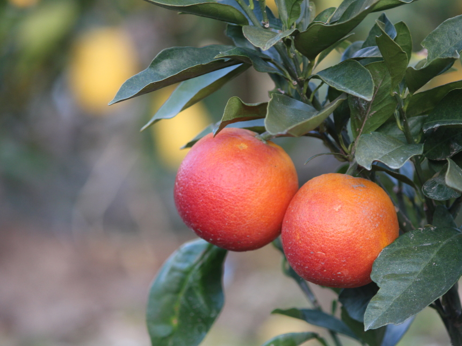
please estimate depth for the orange fruit at (235, 189)
Round it. Answer in a sentence.
It's 38 cm away.

How far back from the lens is the green leaf at (173, 70)? Round it. Answer in a sentence.
The camera is 38 cm from the green leaf at (173, 70).

Report the point-to-point distance between the orange fruit at (235, 189) and the green leaf at (173, 70). Round it. Tell me briefly.
Best guess: 8 cm.

what is distance of the spot at (444, 231) to the camera
Round it. Tell me briefly.
Somewhere near 38 cm.

How far apart are the spot at (229, 165) and the spot at (211, 269) in real space, point to point? Round it. Tell me briefly.
Roughly 15 cm in a straight line.

farther from camera: the spot at (229, 165) or the spot at (211, 269)? Tell me briefly.
The spot at (211, 269).

